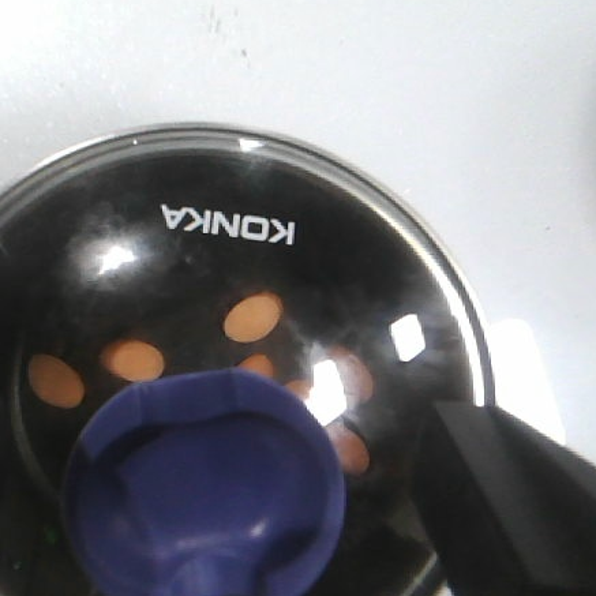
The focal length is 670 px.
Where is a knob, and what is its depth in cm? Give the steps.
Position in the image: (205, 491)
Endpoints: (66, 528), (341, 471)
Span in the image = √((341 − 66)² + (528 − 471)²) = 281 px
Real span ≈ 6.1 cm
Distance from the camera = focal length × real span / span in the image = 670 × 6.1 / 281 = 14.5 cm
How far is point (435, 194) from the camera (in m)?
0.285
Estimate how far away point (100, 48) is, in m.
0.277
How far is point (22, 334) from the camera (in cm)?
25.7
